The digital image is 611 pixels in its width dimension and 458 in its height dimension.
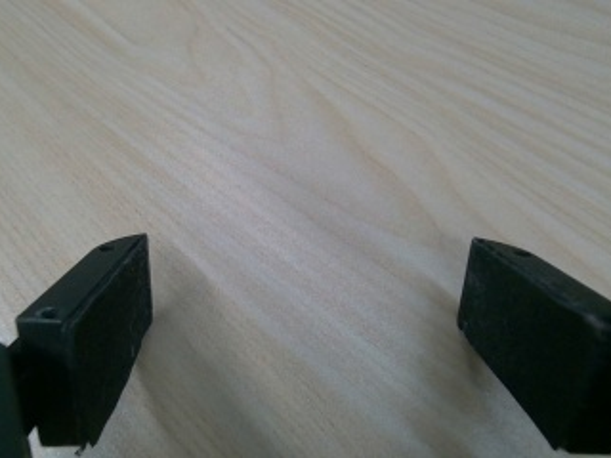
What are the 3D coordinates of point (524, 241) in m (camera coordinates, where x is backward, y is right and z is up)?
(-0.122, 0.061, -0.003)

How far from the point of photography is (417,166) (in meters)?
0.132

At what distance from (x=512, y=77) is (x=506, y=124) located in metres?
0.024

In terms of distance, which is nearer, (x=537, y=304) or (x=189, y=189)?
(x=537, y=304)

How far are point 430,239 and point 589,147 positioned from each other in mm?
66

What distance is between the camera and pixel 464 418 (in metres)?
0.097

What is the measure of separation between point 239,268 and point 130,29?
10.9 cm

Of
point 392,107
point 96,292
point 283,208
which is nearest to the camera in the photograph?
point 96,292

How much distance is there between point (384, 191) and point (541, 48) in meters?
0.094

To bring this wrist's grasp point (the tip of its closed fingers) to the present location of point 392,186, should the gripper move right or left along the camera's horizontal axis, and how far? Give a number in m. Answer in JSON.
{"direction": "right", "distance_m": 0.028}

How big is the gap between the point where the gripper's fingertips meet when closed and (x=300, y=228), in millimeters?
8

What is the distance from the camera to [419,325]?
10.7 cm

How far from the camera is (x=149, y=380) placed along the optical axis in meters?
0.095

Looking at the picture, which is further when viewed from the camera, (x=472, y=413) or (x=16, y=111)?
(x=16, y=111)

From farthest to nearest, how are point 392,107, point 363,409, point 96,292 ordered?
point 392,107 → point 363,409 → point 96,292

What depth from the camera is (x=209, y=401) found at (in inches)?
3.69

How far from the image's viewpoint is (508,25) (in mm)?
169

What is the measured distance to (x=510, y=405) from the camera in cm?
10.0

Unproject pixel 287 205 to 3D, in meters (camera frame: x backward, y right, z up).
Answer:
(-0.121, -0.006, 0.007)

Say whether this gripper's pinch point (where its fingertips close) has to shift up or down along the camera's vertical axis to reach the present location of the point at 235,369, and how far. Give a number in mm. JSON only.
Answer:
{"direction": "down", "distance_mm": 27}

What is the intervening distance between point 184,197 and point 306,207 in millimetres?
36

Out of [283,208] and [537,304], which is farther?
[283,208]

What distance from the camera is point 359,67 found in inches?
5.98

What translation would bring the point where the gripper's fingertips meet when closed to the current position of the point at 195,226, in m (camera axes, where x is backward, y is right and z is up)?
(-0.002, -0.029, 0.007)

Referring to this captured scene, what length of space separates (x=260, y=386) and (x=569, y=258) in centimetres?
9.1

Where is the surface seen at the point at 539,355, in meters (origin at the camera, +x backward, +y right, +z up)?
(-0.071, 0.038, -0.021)

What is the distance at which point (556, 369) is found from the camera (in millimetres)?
67
